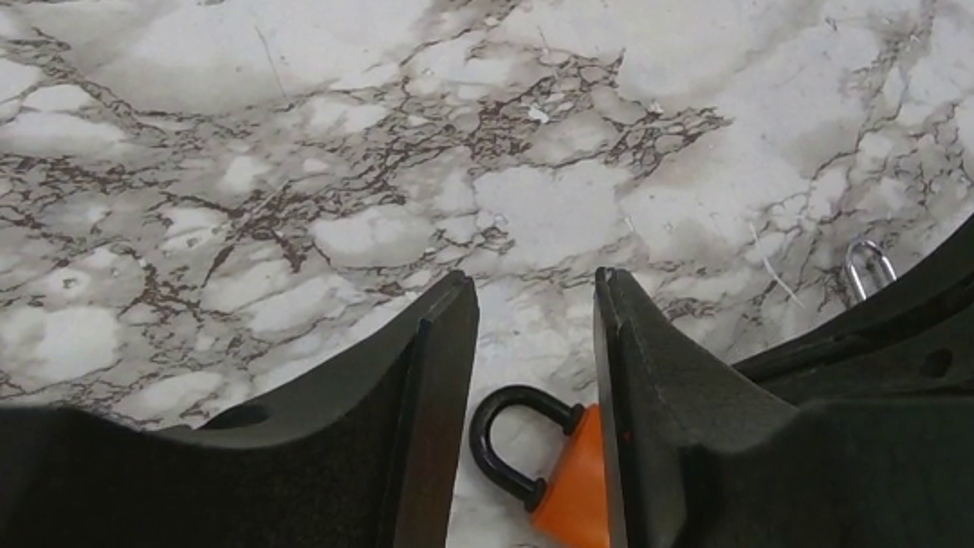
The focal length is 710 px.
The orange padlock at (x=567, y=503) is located 9 cm from the end effector's fingertips.
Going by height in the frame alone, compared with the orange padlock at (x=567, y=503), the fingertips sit higher.
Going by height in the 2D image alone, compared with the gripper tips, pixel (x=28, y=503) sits lower.
